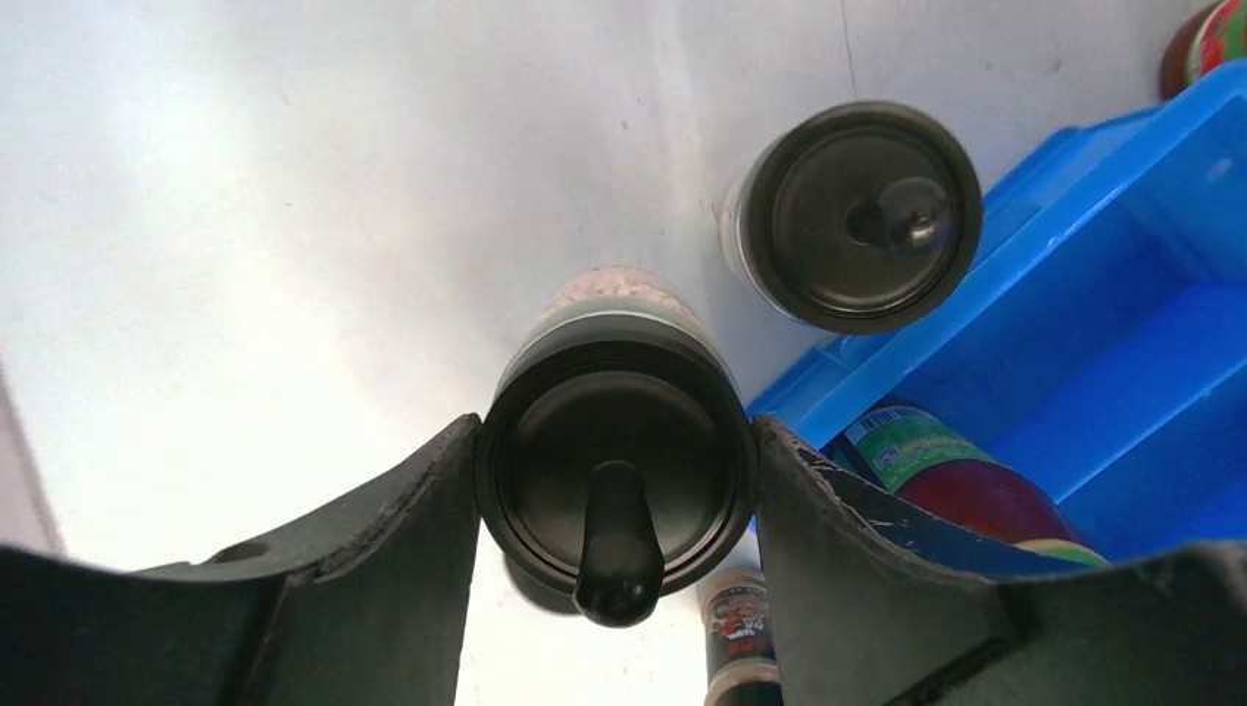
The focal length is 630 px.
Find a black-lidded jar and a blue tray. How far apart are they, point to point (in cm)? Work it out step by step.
Black-lidded jar: pixel (616, 455), depth ≈ 13.3 cm
Blue tray: pixel (1075, 359), depth ≈ 26.9 cm
Offset across the image ≈ 19.6 cm
Depth offset = 26.9 - 13.3 = 13.6 cm
Distance = sqrt(offset across the image^2 + depth offset^2) = sqrt(19.6^2 + 13.6^2) = 23.9 cm
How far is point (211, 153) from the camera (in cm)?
28.9
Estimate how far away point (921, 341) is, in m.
0.197
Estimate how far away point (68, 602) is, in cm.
4.0
